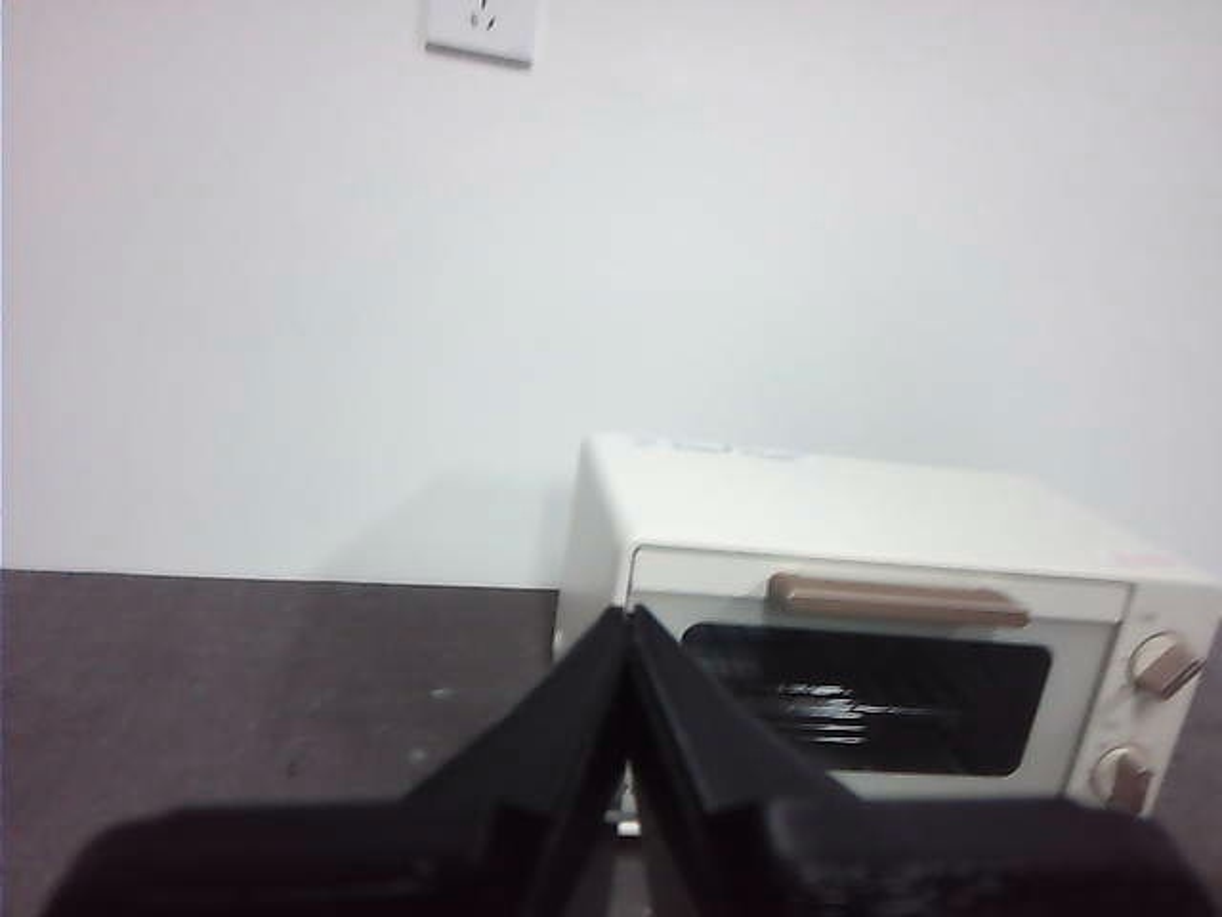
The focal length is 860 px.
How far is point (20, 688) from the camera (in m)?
0.575
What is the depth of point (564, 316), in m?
0.760
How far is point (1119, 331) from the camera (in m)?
0.839
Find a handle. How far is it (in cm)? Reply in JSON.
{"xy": [795, 593], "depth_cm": 43.9}
